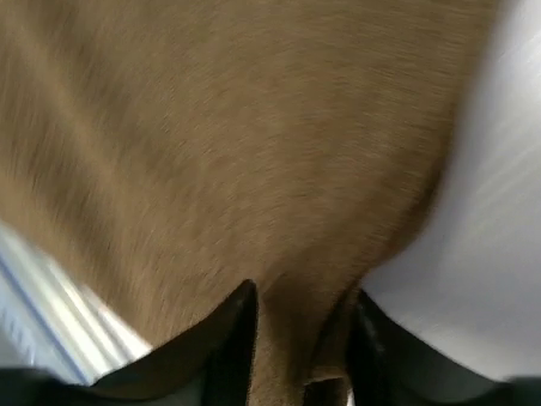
Q: Quick one: how much further out is point column 395, row 134 than point column 103, row 387? Answer in centimetres. Roughly is fine. Leave out the unit.
A: 5
Q: Depth to point column 307, row 1, please. Answer in centimetres. Roughly is fine. Leave out the unit.
A: 12
Q: distance camera point column 499, row 144
Answer in centimetres. Roughly is fine. Leave out the unit.
A: 10
